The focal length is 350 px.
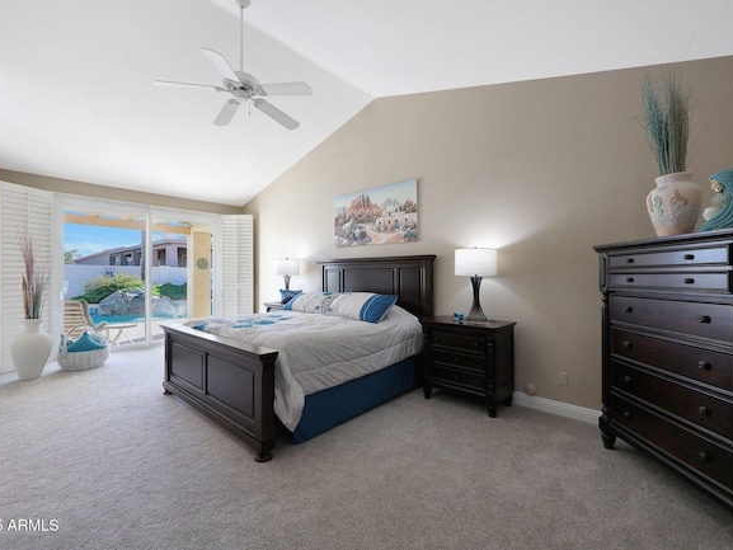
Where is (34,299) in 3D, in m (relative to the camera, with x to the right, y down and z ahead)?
(-3.72, 0.27, 4.00)

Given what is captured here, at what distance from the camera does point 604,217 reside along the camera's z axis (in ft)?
8.93

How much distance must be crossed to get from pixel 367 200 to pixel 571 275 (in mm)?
2460

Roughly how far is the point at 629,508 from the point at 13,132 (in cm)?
610

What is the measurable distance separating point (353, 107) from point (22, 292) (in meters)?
4.51

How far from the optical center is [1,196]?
4.06 m

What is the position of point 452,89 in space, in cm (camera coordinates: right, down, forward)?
(89, -191, 358)

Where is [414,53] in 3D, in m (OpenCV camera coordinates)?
(0.42, -1.91, 3.00)

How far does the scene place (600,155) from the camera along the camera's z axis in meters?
2.75

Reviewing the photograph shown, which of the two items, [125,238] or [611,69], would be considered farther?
[125,238]

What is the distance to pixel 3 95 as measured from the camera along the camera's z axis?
3.30 meters

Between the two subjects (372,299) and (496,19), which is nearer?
(496,19)

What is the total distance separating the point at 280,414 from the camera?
7.65ft

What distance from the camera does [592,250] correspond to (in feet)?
9.05

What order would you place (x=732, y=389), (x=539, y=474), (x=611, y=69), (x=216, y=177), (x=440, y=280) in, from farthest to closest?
1. (x=216, y=177)
2. (x=440, y=280)
3. (x=611, y=69)
4. (x=539, y=474)
5. (x=732, y=389)

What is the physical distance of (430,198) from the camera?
3.82 metres

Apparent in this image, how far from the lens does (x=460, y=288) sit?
3.59 meters

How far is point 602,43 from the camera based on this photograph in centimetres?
240

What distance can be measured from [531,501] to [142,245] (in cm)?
605

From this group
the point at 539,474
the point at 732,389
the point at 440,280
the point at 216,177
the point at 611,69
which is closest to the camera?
the point at 732,389

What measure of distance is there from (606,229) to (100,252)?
641 cm

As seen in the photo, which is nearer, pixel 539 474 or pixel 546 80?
pixel 539 474

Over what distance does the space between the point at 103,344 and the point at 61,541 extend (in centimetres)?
363
